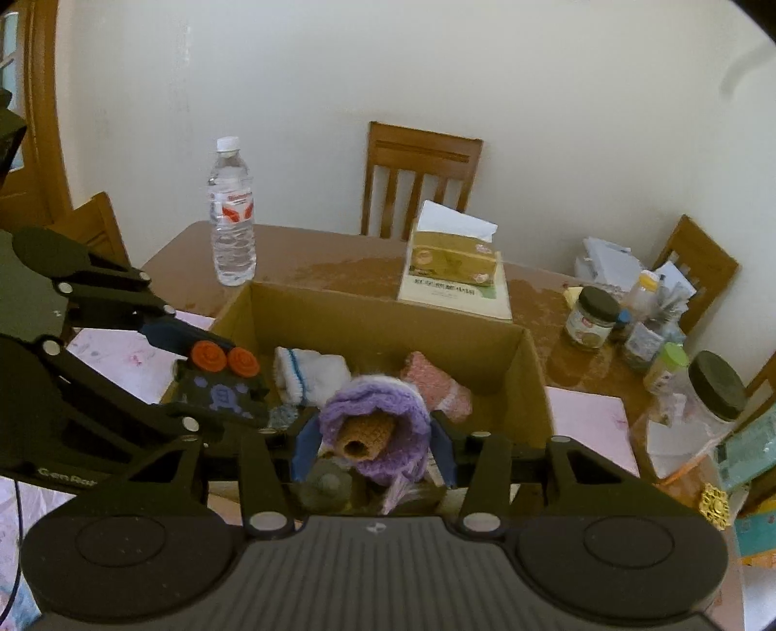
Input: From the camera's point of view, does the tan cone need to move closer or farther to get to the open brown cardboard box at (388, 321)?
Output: Farther.
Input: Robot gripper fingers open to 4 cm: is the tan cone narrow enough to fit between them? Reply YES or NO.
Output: YES.
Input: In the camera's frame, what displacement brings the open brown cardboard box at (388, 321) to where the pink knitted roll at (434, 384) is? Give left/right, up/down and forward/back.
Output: Right 4.3 cm, down 6.0 cm and back 1.8 cm.
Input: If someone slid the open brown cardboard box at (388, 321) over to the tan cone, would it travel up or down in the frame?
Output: Down.
